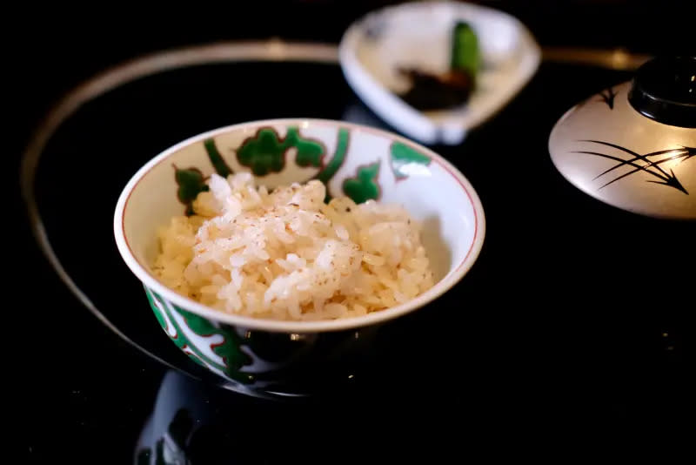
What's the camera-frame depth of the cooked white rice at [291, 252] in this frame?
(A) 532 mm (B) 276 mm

B

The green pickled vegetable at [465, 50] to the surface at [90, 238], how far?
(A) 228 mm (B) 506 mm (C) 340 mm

A

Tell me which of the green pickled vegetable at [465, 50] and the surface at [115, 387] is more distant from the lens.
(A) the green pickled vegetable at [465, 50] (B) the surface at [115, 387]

A

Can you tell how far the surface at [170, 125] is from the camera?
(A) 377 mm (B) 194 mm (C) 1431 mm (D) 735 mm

A

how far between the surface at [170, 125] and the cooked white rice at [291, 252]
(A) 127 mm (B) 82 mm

A

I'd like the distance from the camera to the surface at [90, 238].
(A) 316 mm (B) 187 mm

A

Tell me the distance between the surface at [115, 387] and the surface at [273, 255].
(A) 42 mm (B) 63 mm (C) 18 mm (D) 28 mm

B

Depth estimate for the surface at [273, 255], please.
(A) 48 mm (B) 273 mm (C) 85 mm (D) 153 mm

B

